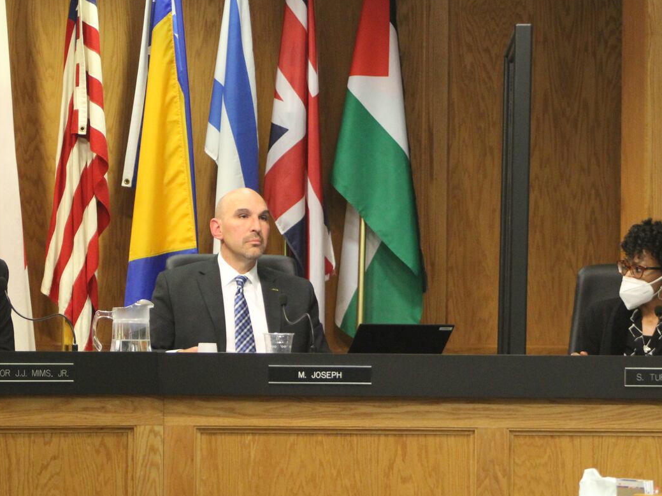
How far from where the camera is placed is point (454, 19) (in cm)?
1119

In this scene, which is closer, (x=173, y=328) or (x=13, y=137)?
(x=173, y=328)

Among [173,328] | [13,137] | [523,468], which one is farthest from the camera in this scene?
[13,137]

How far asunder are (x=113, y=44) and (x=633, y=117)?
227 centimetres

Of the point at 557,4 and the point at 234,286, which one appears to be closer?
the point at 234,286

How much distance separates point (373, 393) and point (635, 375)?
717 mm

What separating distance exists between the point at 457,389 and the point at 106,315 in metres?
1.41

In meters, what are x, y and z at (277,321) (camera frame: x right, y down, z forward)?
(-0.18, 0.25, 8.24)

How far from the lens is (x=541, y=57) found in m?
11.3

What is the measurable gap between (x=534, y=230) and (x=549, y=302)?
340mm

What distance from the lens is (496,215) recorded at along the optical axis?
11306 millimetres

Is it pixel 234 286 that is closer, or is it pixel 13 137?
pixel 234 286

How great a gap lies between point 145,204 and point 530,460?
3.99m

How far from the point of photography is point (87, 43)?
10198mm

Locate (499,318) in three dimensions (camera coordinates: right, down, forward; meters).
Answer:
(0.50, 0.21, 7.21)

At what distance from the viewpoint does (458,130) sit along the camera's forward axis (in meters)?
11.2

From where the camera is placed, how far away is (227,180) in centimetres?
1031

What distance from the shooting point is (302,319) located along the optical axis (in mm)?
8346

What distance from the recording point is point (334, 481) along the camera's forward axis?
6.37 meters

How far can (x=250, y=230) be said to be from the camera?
8326 millimetres

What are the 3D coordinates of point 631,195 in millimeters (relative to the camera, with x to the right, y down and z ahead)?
(1300, -229, 10639)

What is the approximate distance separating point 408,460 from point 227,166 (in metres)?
4.06

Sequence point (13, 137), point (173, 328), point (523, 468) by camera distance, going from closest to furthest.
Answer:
1. point (523, 468)
2. point (173, 328)
3. point (13, 137)
